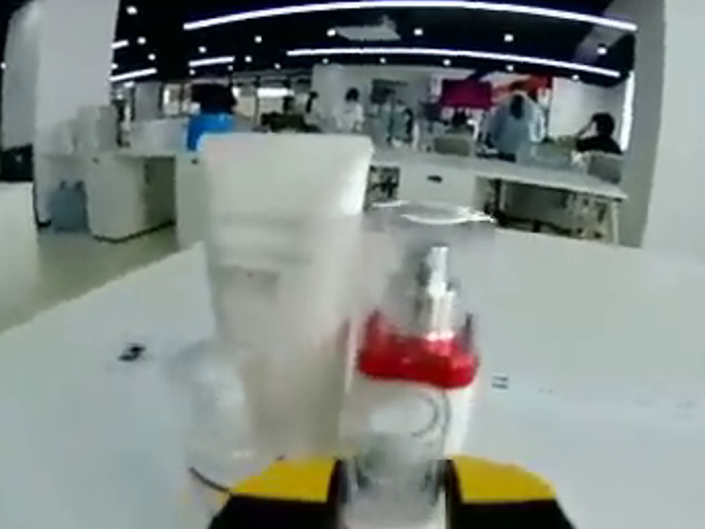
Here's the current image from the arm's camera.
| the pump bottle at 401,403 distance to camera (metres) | 0.108 |
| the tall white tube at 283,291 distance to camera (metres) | 0.130 |
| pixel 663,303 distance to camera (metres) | 0.477 |
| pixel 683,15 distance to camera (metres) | 1.492 |
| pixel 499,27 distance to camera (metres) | 4.560 |
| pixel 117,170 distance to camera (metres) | 3.152 |
